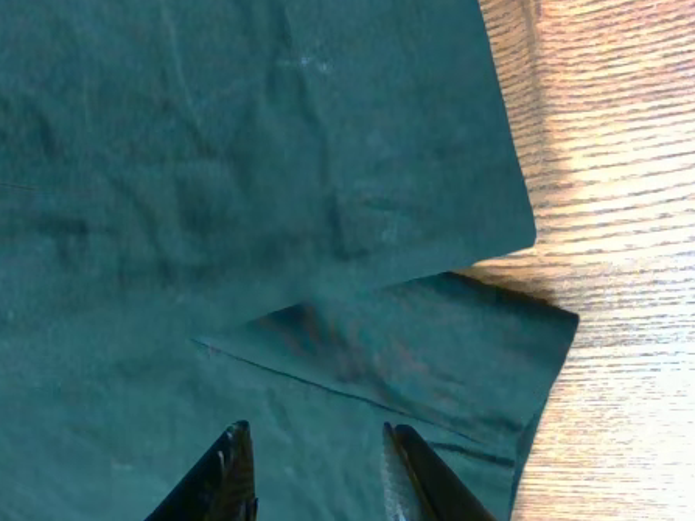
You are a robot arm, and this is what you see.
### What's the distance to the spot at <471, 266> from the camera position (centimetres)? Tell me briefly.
The spot at <471, 266> is at a depth of 16.3 centimetres.

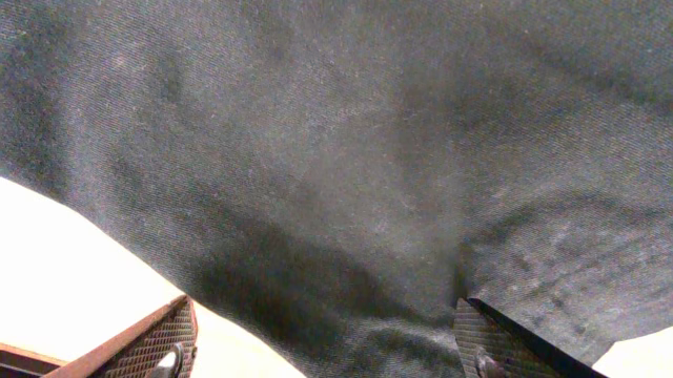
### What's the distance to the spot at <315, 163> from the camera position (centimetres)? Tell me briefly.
The spot at <315, 163> is at a depth of 8.8 centimetres.

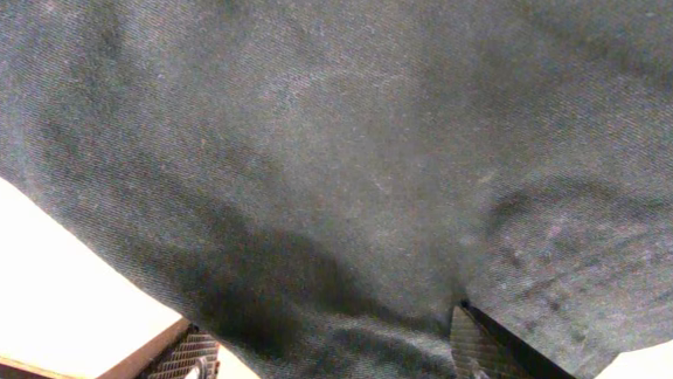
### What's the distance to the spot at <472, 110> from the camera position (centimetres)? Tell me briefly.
The spot at <472, 110> is at a depth of 7.9 centimetres.

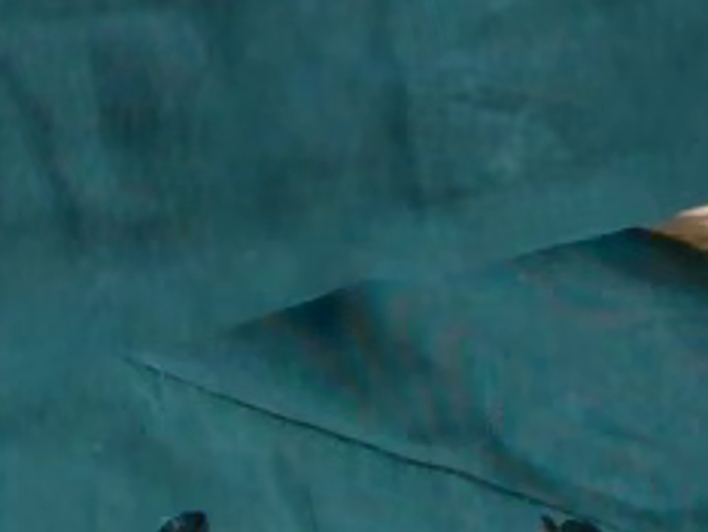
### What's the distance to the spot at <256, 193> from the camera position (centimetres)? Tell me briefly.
The spot at <256, 193> is at a depth of 17.8 centimetres.

